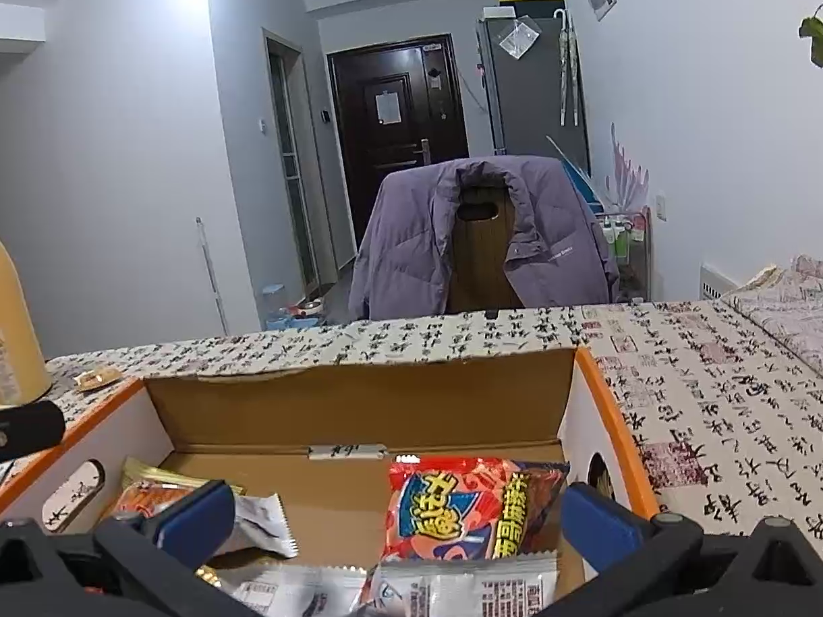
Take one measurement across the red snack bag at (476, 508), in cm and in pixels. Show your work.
True span ≈ 8.0 cm
Endpoints: (388, 508), (546, 508)
Apparent span = 546 - 388 = 158 px
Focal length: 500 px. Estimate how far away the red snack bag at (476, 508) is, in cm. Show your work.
Depth = focal length · true span / apparent span = 500 · 8.0 / 158 = 25.3 cm
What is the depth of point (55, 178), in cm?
259.0
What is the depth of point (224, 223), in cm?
261.6
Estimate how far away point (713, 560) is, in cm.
7.3
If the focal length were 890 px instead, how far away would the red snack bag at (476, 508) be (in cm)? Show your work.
Depth = focal length · true span / apparent span = 890 · 8.0 / 158 = 45.1 cm
